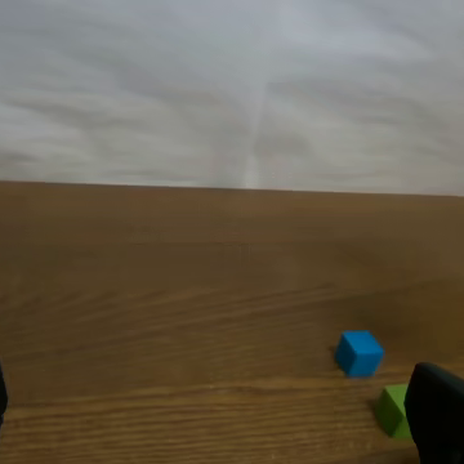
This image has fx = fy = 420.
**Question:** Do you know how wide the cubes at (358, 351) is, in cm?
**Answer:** 3.9 centimeters

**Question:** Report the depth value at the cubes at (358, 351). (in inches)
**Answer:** 13.8 inches

